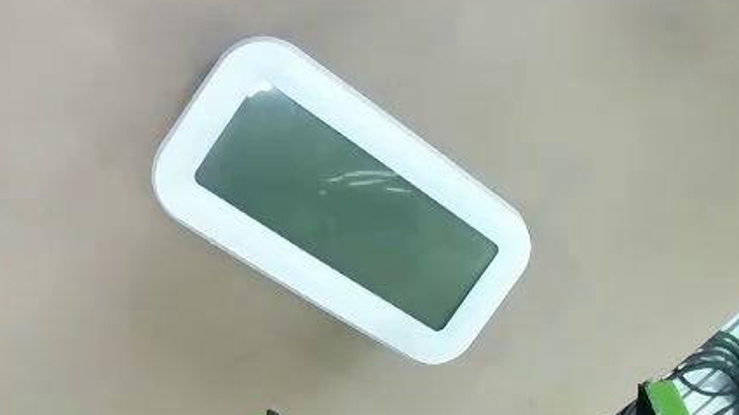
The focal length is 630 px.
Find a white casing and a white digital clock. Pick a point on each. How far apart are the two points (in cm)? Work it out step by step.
White casing: pixel (257, 65), depth ≈ 19.5 cm
White digital clock: pixel (279, 164), depth ≈ 20.6 cm
Difference in the image plane ≈ 3.2 cm
Depth difference = 20.6 - 19.5 = 1.1 cm
Straight-line distance = √(difference in the image plane² + depth difference²) = √(3.2² + 1.1²) = 3.4 cm
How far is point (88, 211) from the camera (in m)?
0.230
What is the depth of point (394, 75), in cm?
25.6
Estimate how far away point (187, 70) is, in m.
0.230
